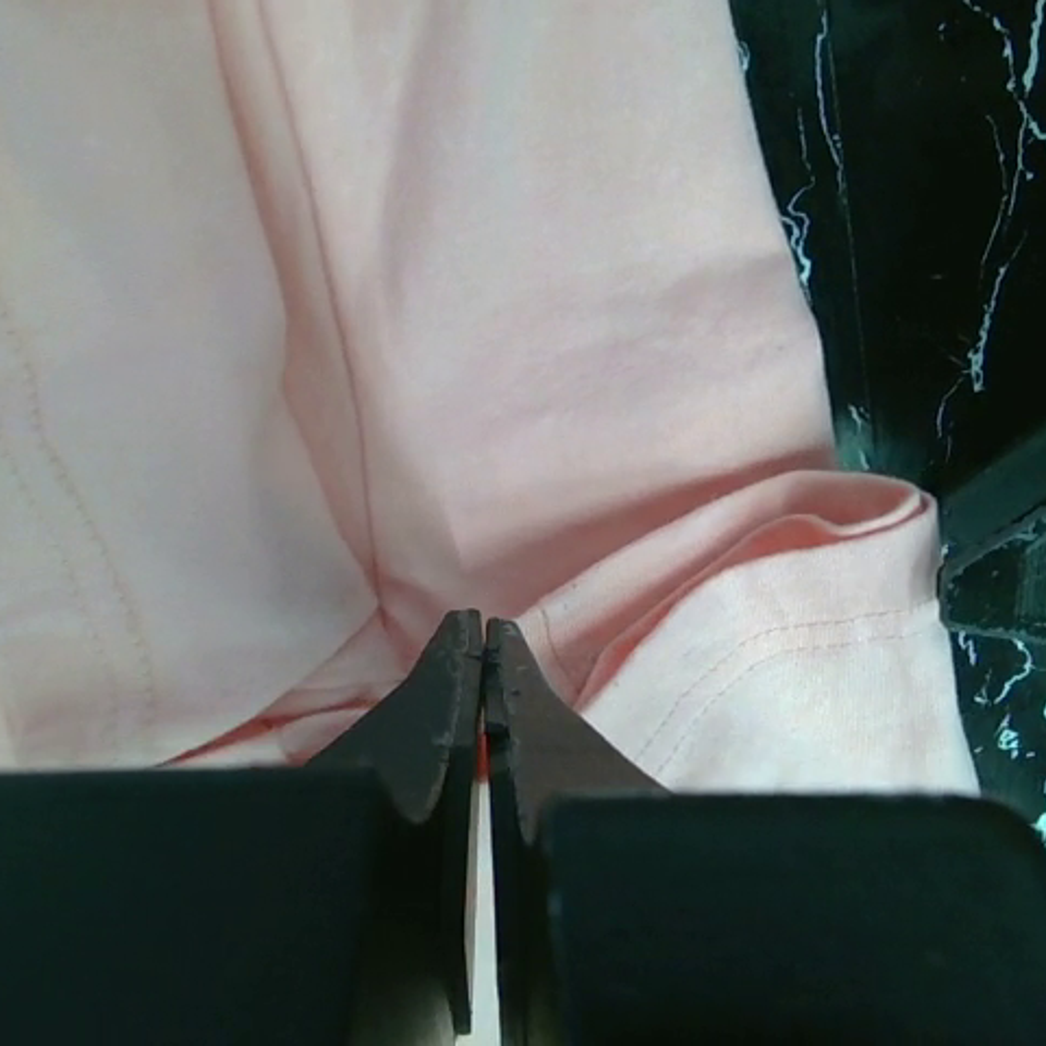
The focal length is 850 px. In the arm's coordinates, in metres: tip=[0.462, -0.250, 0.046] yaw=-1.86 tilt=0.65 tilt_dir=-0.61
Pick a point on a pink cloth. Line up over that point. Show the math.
Pink cloth: pixel (249, 336)
Going straight down, the gripper lands at: (469, 611)
Error right in the picture: about -0.038 m
Error up in the picture: about 0.051 m
Picture right, in the arm's axes = (cos(yaw), sin(yaw)) = (cos(-1.86), sin(-1.86)) = (-0.285, -0.958)
Picture up, in the arm's axes = (-sin(yaw), cos(yaw)) = (0.958, -0.285)
Move = error right * picture right + error up * picture up = -0.038 * (-0.285, -0.958) + 0.051 * (0.958, -0.285) = (0.060, 0.022) m
Goal = tip + move = (0.462, -0.250) + (0.060, 0.022) = (0.522, -0.228) m
Length of the move = sqrt(0.060^2 + 0.022^2) = 0.064 m
Already lined up (within 0.02 m)? 0.064 >= 0.02, so no
